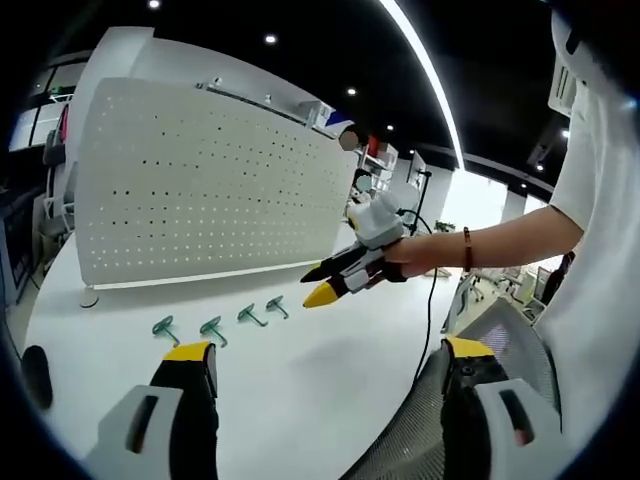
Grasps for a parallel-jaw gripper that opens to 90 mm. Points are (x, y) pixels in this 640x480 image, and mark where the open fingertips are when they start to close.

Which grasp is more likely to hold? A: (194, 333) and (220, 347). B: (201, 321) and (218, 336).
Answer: B

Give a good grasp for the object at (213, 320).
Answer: [[199, 322], [223, 334]]

